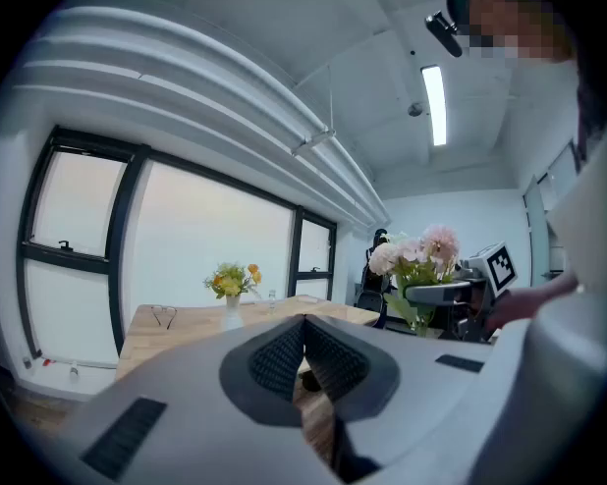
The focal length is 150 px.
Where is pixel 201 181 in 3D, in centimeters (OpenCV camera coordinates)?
(-86.6, -52.6, 106.3)

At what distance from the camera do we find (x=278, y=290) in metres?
1.644

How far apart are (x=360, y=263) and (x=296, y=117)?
2.529 meters

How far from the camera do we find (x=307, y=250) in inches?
78.40

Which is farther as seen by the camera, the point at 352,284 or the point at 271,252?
the point at 352,284

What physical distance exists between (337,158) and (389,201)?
220.2 cm

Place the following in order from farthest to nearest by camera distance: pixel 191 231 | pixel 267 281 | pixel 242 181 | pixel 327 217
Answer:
pixel 327 217 > pixel 267 281 > pixel 242 181 > pixel 191 231

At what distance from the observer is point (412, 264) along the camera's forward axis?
0.674 ft

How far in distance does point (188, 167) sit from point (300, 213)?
1.262 m

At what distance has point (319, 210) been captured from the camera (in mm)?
1940

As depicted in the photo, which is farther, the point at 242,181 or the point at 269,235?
the point at 269,235

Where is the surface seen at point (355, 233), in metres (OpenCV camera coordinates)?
(0.878, -0.158, 2.450)

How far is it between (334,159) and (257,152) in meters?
0.723

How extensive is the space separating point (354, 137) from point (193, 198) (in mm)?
2538

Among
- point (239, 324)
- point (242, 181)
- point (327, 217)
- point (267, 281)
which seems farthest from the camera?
point (327, 217)

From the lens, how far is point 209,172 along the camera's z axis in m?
1.044

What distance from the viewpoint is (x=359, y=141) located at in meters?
2.214

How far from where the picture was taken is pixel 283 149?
1.125 metres

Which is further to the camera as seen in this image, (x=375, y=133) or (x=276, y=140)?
(x=375, y=133)

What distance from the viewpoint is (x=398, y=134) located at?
1.877 m

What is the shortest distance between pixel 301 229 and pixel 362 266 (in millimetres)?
1649

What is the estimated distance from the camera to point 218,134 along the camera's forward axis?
84.2cm

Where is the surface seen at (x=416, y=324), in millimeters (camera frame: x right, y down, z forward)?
(200, 145, 206)
